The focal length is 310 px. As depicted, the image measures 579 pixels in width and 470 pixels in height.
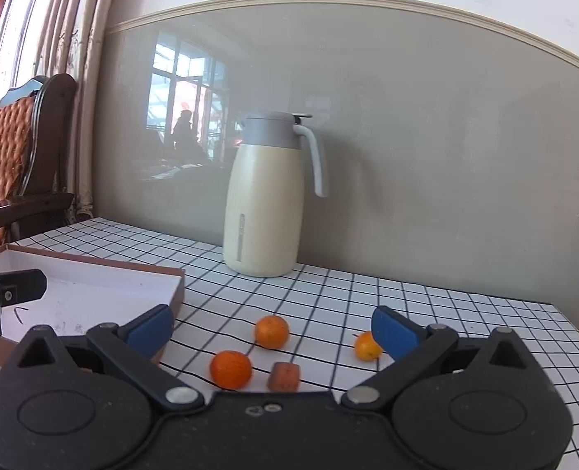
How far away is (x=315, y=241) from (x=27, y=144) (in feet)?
2.544

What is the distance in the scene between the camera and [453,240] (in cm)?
54.9

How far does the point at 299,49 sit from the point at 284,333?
0.533m

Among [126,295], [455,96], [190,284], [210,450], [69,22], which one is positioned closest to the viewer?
[210,450]

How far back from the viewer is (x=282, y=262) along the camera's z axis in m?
0.518

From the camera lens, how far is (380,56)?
0.508 meters

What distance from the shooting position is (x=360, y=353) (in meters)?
0.318

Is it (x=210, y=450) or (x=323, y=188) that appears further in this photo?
(x=323, y=188)

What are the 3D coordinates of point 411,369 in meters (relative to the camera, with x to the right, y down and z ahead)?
(0.031, 0.033, 0.067)

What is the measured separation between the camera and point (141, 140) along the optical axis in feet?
2.235

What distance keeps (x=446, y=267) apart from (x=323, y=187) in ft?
1.023

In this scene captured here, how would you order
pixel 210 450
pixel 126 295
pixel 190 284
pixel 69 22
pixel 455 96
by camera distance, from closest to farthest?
pixel 210 450
pixel 126 295
pixel 190 284
pixel 455 96
pixel 69 22

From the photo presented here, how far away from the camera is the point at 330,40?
1.721 feet

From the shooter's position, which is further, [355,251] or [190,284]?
[355,251]

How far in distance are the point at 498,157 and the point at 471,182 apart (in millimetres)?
80

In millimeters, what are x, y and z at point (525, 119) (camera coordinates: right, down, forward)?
(481, -234, 454)

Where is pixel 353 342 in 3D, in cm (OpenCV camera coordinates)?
(7.9, 13.3, 35.9)

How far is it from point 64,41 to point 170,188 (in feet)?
1.988

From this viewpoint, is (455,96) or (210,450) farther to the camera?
(455,96)

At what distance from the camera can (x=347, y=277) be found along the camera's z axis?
0.555 metres

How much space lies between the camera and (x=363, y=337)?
32.7 centimetres

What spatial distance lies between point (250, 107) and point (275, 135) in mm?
180

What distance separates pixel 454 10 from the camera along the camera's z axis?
435mm
